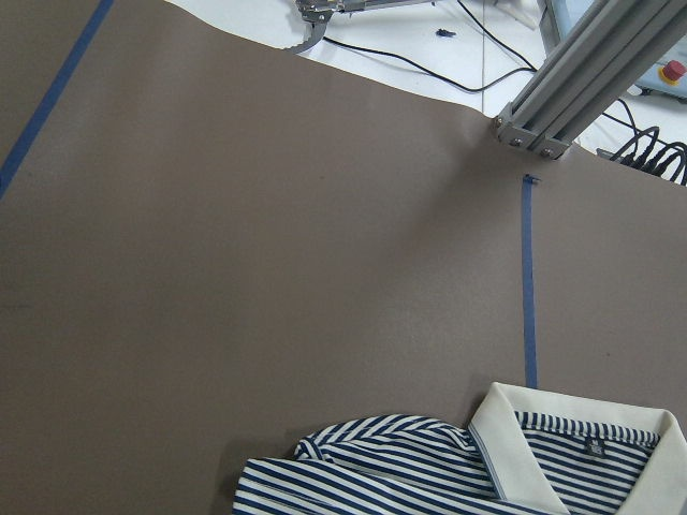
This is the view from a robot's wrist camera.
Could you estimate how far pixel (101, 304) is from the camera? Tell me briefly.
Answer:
The image puts pixel (101, 304) at a depth of 0.317 metres.
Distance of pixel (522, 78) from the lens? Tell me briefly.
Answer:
The distance from the camera to pixel (522, 78) is 0.699 metres.
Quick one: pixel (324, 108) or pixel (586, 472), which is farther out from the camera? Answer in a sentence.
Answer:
Of pixel (586, 472) and pixel (324, 108), the more remote from the camera is pixel (324, 108).
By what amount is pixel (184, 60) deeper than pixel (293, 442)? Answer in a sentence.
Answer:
How much farther pixel (184, 60) is than pixel (293, 442) from the camera: 0.108 metres.
